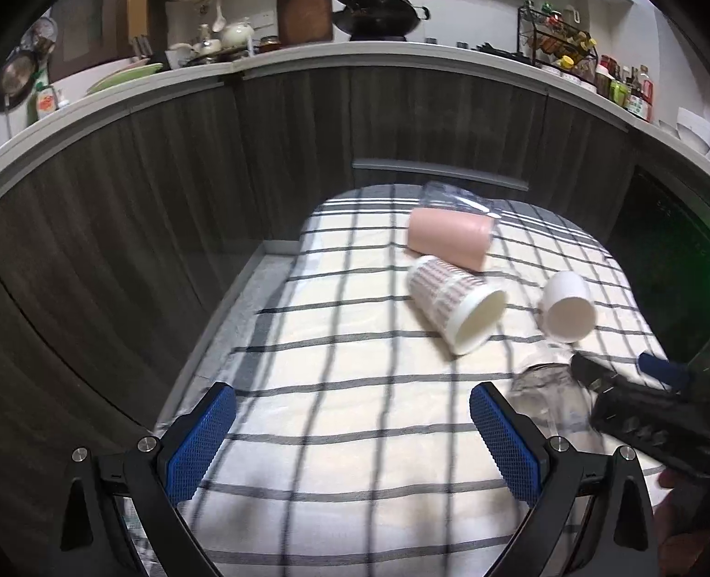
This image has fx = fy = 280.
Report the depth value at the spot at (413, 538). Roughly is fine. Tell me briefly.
The range from the camera to the spot at (413, 538) is 14 cm.
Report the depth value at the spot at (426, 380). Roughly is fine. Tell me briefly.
The range from the camera to the spot at (426, 380) is 24 cm.
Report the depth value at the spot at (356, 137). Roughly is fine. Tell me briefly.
The range from the camera to the spot at (356, 137) is 79 cm.
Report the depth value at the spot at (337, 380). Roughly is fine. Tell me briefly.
The range from the camera to the spot at (337, 380) is 24 cm.
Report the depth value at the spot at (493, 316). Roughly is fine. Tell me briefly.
The range from the camera to the spot at (493, 316) is 26 cm.
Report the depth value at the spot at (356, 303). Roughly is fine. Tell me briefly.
The range from the camera to the spot at (356, 303) is 31 cm.
